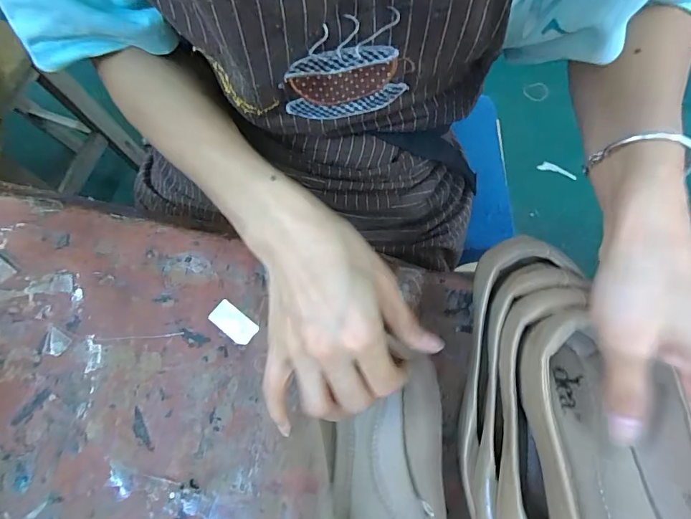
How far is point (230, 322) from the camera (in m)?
0.325
